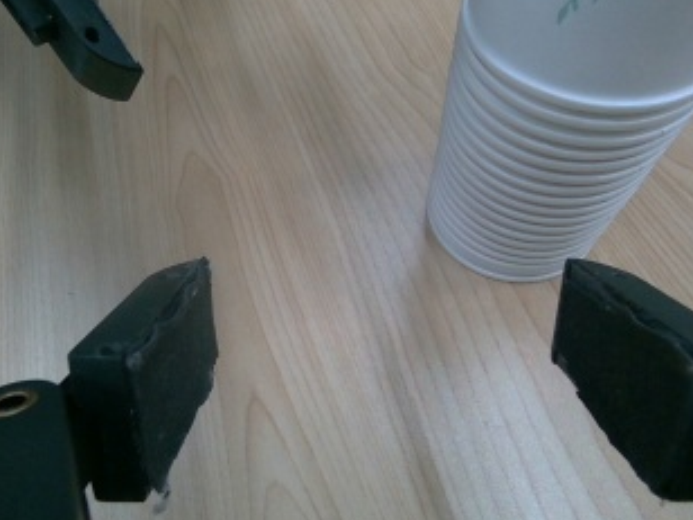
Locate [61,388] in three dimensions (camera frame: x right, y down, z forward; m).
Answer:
(-0.040, 0.018, 0.069)

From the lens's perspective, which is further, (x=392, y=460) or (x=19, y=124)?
(x=19, y=124)

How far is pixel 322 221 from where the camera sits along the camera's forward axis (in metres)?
0.220

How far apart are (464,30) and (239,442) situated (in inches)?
6.04

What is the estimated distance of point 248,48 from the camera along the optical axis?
0.280 m

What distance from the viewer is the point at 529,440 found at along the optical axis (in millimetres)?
171

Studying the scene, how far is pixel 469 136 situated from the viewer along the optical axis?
15.2 centimetres

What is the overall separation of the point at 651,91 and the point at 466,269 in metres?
0.102

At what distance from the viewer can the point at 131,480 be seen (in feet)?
0.230

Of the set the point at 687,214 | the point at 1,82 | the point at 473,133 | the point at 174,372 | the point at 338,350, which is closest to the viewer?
the point at 174,372

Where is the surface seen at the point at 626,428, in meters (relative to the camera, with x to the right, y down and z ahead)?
(0.044, 0.026, 0.076)

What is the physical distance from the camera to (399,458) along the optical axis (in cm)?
17.1

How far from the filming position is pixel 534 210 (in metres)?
0.160

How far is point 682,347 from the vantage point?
65mm

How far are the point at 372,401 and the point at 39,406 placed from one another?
0.429 feet

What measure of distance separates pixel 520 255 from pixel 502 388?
5.0 centimetres

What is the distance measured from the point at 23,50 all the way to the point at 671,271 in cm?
36.3

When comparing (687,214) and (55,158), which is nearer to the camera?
(687,214)

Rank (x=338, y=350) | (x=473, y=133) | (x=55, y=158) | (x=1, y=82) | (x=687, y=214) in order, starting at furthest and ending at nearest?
(x=1, y=82), (x=55, y=158), (x=687, y=214), (x=338, y=350), (x=473, y=133)

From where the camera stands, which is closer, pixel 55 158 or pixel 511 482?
pixel 511 482

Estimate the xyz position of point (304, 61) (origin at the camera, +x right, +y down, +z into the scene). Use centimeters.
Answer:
(-2.3, -11.0, 27.3)

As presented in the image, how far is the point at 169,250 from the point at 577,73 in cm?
17.2

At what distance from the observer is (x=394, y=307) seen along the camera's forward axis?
199 millimetres
